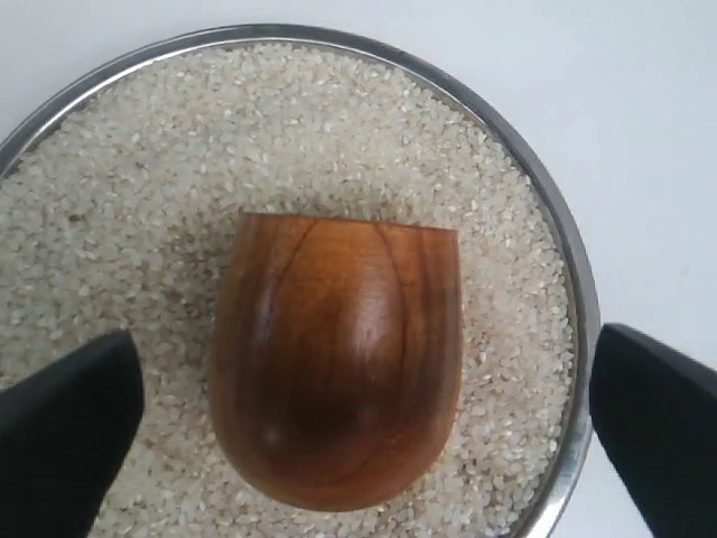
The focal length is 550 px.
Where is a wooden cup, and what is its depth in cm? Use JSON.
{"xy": [337, 359], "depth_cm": 13.0}
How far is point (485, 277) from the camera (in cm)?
20.4
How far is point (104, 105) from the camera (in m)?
0.20
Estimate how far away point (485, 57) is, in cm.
27.2
